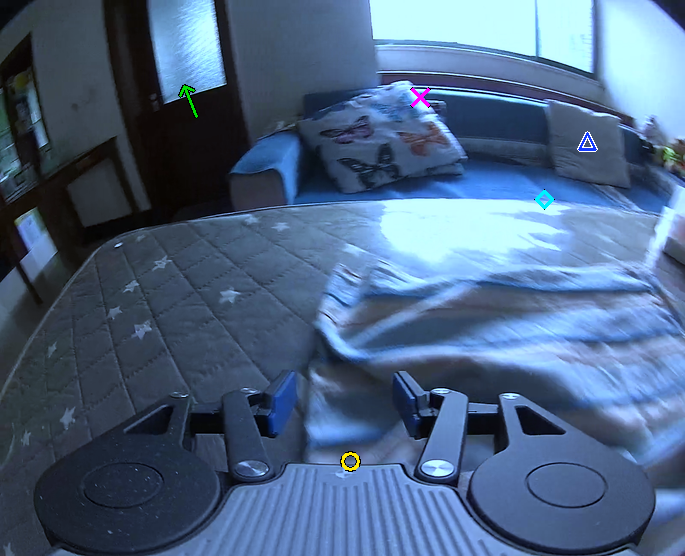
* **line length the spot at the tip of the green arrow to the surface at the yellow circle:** 242 cm
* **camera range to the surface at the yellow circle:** 17 cm
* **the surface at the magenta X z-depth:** 127 cm
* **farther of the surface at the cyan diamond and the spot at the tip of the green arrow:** the spot at the tip of the green arrow
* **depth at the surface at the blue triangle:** 126 cm
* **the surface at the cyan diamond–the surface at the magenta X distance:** 74 cm
